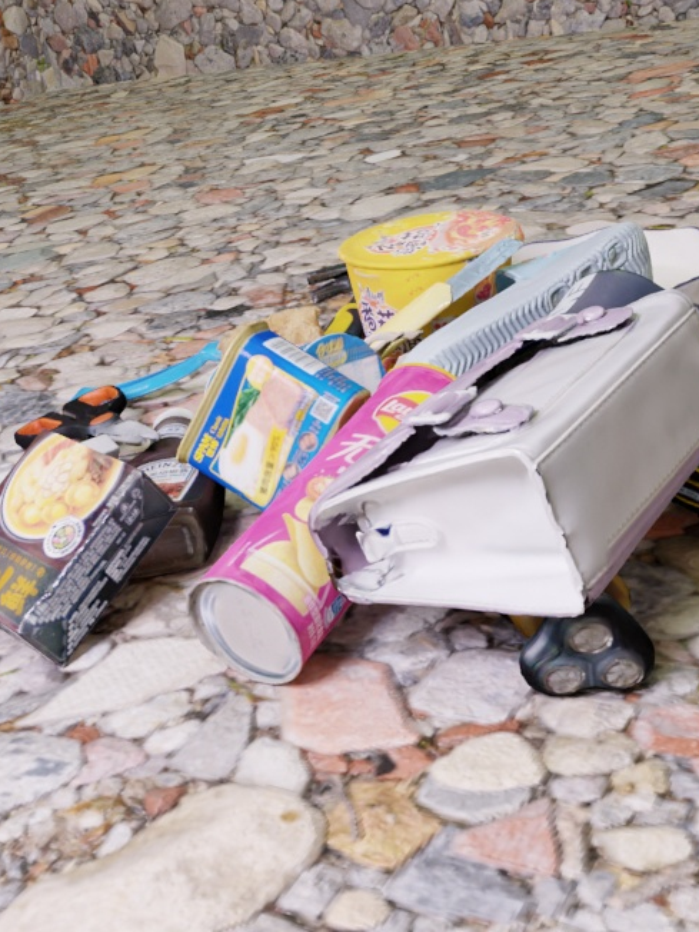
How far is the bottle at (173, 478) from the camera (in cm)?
87.8
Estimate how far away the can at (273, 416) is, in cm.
81.4
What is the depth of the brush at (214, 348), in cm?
105.5
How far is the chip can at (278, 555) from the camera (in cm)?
72.2
